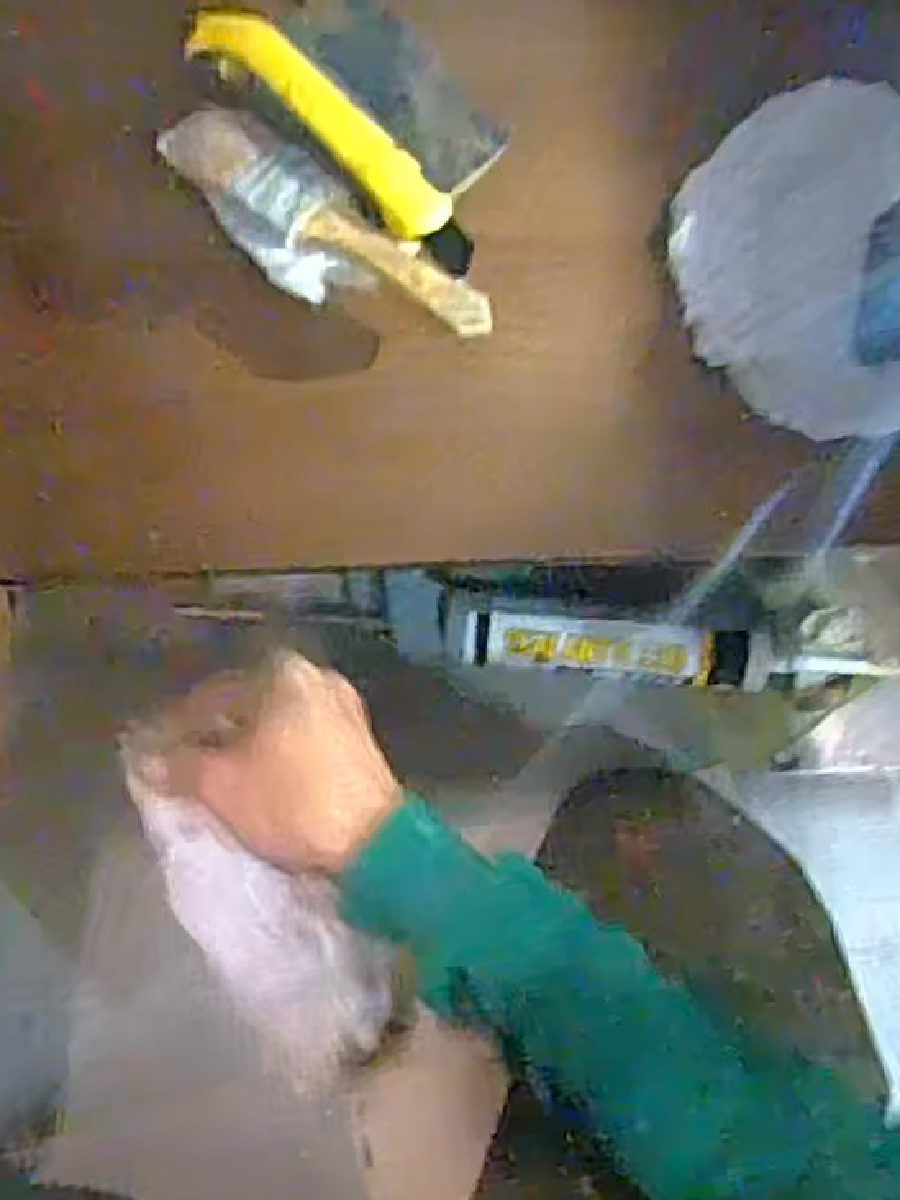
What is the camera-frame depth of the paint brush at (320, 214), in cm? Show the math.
Edges: (189, 113), (474, 339)
Physical size across the view ≈ 17.1 cm
Size in the image = √((474 - 189)² + (339 - 113)²) = 364 px
Focal length ≈ 1150 px
Distance from the camera = focal length · physical size / size in the image = 1150 · 17.1 / 364 = 54.0 cm
